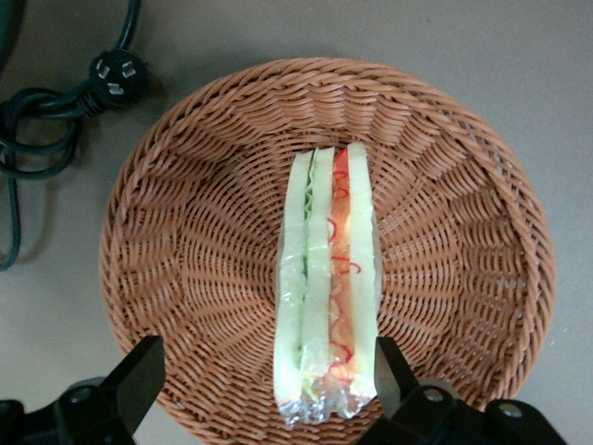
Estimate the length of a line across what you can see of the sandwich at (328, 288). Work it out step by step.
Real size ≈ 15.3 cm
Edge pixels: (324, 420), (333, 148)
Size in pixels = sqrt((333 - 324)^2 + (420 - 148)^2) = 272 px
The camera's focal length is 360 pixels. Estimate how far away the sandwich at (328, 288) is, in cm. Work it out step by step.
Distance from the camera = focal length * real size / size in pixels = 360 * 15.3 / 272 = 20.2 cm
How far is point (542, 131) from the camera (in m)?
0.239
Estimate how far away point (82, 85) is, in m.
0.243
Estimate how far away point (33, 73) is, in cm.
26.9
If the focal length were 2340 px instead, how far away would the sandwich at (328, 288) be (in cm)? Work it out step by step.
Distance from the camera = focal length * real size / size in pixels = 2340 * 15.3 / 272 = 131.6 cm
